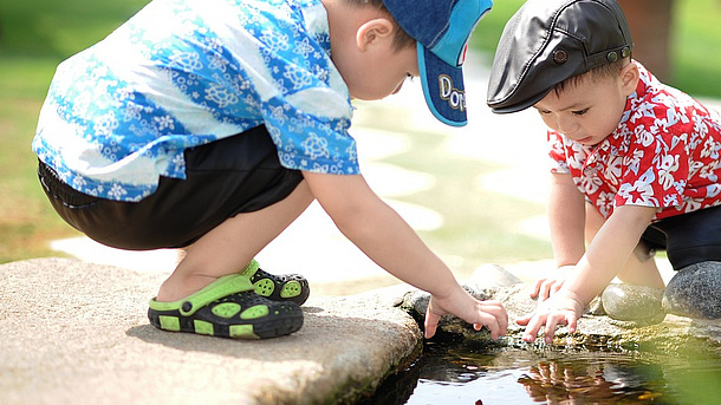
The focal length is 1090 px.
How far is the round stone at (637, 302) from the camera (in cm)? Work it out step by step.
Edge pixels: (601, 300), (664, 309)
Real size: about 15.1 cm
Size in pixels = sqrt((664 - 601)^2 + (309 - 300)^2) = 64 px
Depth = focal length * real size / size in pixels = 1090 * 15.1 / 64 = 257.2 cm
